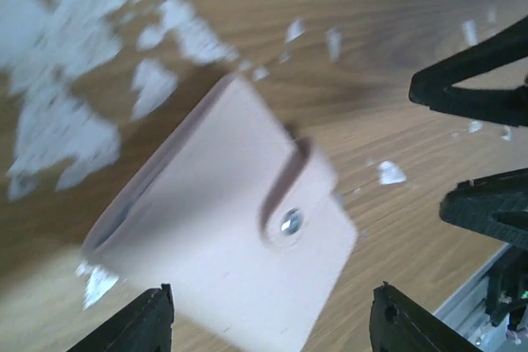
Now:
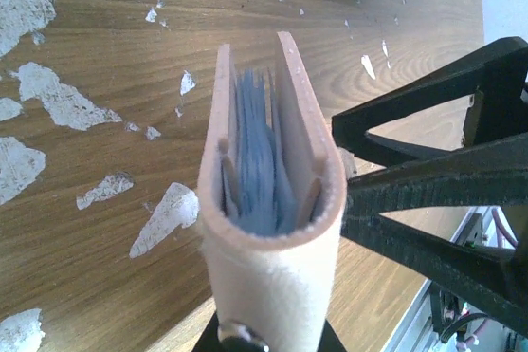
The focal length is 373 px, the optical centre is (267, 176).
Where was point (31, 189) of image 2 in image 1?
[164, 107]
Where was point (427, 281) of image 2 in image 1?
[490, 263]
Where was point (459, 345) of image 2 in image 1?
[509, 333]
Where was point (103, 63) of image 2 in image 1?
[230, 3]
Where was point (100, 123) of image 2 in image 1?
[221, 58]
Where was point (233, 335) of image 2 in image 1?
on the gripper
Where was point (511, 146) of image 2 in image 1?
moved
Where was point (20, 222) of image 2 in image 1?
[153, 133]
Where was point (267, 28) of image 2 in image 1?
out of view
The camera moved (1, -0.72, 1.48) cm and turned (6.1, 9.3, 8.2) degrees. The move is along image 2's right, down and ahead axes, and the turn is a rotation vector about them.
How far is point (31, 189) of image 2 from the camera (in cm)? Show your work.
Same point in image 1: (164, 107)
Lens distortion: small
Corrected for the turn = (164, 107) rotated by (-6.1, -9.3, -8.2) degrees = (90, 165)
Shift in x = 90 - 31 = 59 px
Pixels from centre = 90 - 267 = -177 px
Depth = (focal length · move right - pixels from centre · move ahead) / shift = (373 · 1 - (-177) · 1.48) / 59 = (373 - (-261.96)) / 59 = 634.96 / 59 = 10.8 cm
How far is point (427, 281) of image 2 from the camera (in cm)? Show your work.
Same point in image 1: (490, 263)
Lens distortion: small
Corrected for the turn = (490, 263) rotated by (-6.1, -9.3, -8.2) degrees = (431, 270)
Shift in y = 270 - 281 = -11 px
Pixels from centre = 270 - 176 = 94 px
Depth = (focal length · move down - pixels from centre · move ahead) / shift = (373 · (-0.72) - 94 · 1.48) / (-11) = (-268.56 - 139.12) / (-11) = -407.68 / (-11) = 37.1 cm
